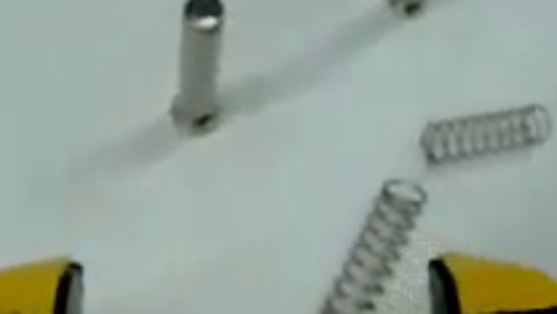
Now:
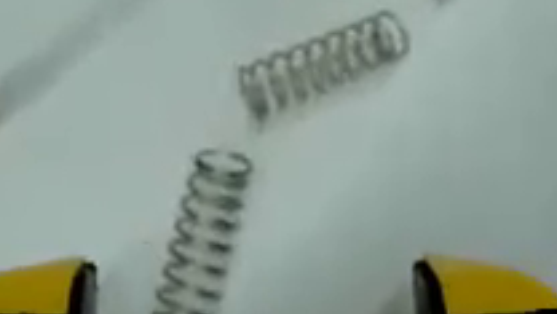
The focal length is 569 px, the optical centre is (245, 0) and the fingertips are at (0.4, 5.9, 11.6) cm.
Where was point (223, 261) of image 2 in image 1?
[390, 266]
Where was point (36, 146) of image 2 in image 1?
[253, 150]
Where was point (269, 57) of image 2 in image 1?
[451, 121]
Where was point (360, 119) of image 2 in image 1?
[505, 183]
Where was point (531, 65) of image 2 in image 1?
out of view
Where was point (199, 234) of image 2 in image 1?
[376, 244]
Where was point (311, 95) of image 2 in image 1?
[474, 156]
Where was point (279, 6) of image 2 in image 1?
[461, 83]
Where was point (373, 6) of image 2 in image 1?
[530, 99]
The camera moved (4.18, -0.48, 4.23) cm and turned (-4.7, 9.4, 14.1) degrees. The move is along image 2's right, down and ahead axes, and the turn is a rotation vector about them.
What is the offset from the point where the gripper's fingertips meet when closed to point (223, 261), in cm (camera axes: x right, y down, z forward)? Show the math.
Match in image 1: (390, 266)
Lens distortion: too large to triangulate
Depth: about 13.4 cm
Right of the camera: about -0.6 cm
Down from the camera: about 6.6 cm
From the fingertips = (right, down, depth) - fingertips = (-0.6, 6.6, 13.4) - (0.4, 5.9, 11.6) = (-1.0, 0.7, 1.8) cm
Between the fingers? no
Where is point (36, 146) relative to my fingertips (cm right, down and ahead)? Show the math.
Match in image 1: (253, 150)
Lens distortion: too large to triangulate
Depth: about 14.9 cm
Right of the camera: about -5.9 cm
Down from the camera: about 4.1 cm
From the fingertips = (right, down, depth) - fingertips = (-5.9, 4.1, 14.9) - (0.4, 5.9, 11.6) = (-6.3, -1.8, 3.3) cm
Between the fingers? no
